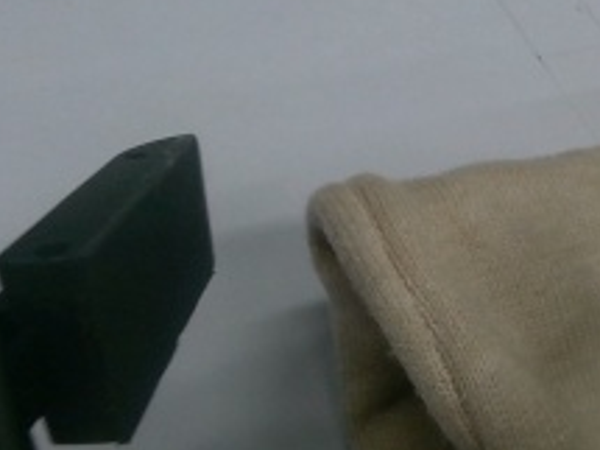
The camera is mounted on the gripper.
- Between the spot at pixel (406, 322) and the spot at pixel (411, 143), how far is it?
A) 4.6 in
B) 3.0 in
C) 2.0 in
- B)
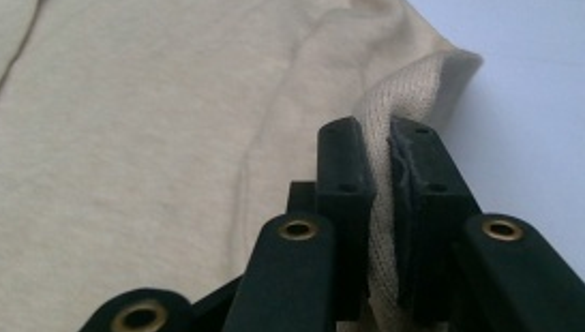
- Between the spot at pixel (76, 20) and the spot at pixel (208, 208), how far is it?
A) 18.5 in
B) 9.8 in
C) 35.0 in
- B)
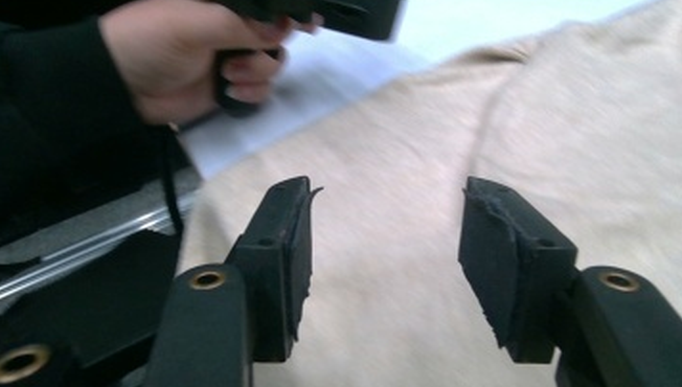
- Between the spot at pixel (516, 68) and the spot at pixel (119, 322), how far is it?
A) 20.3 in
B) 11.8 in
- B)
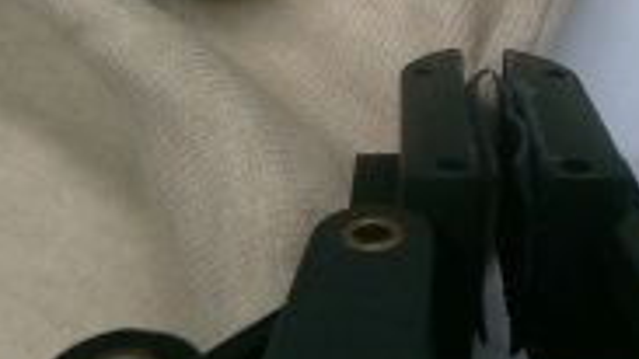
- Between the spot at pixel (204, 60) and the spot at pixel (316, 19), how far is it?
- 0.7 in
